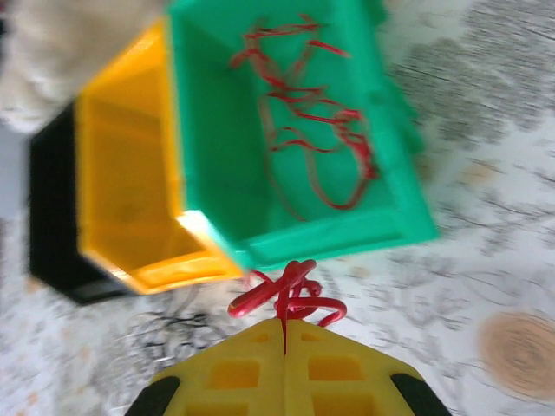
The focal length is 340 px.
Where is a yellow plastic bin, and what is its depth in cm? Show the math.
Position in the image: (130, 233)
Edge pixels: (101, 72), (169, 289)
Span in pixels = √((169 − 101)² + (289 − 72)²) = 227 px
Actual span ≈ 17.8 cm
Distance = focal length × actual span / span in pixels = 340 × 17.8 / 227 = 26.7 cm
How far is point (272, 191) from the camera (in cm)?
24.7
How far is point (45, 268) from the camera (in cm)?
33.1
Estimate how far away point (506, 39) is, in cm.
17.5
